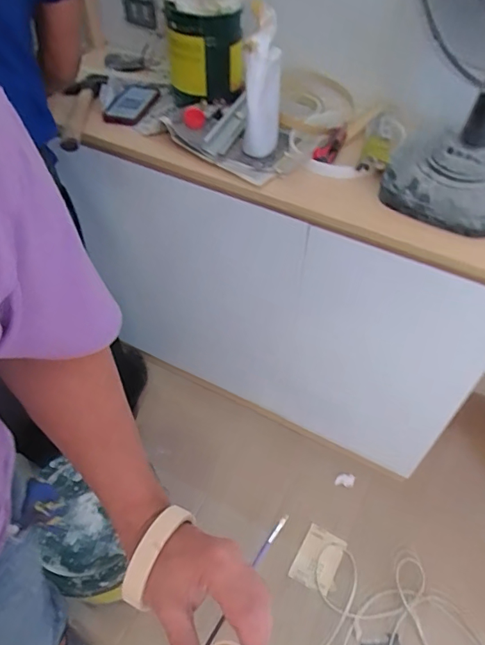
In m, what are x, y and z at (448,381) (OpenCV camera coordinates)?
(0.442, 0.126, 0.976)

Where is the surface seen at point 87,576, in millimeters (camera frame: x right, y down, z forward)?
(-310, 508, 921)

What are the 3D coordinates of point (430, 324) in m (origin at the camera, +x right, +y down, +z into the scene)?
(0.375, 0.003, 0.908)

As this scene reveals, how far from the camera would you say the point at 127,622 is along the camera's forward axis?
112.8 cm

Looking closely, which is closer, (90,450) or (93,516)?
(90,450)

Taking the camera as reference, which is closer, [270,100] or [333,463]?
[270,100]

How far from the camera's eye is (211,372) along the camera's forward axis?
1380 millimetres

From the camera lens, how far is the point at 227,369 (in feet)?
4.39

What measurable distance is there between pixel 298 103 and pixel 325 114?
0.334ft

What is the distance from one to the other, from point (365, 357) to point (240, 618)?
0.79m

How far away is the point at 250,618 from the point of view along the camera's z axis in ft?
1.15

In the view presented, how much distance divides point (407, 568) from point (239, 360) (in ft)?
2.37

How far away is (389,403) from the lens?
1100 millimetres

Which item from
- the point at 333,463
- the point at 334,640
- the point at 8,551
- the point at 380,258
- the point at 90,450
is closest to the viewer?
the point at 90,450

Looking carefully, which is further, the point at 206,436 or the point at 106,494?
the point at 206,436

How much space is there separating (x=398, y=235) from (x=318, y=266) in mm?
228

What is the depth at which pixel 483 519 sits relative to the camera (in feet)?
4.29

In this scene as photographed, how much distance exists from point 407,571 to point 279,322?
757 millimetres

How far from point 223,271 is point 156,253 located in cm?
20.6

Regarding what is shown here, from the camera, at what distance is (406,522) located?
4.251ft

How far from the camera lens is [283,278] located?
1.08 meters

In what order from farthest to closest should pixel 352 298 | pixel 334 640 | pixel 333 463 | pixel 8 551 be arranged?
pixel 333 463, pixel 334 640, pixel 352 298, pixel 8 551

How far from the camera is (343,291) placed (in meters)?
0.99
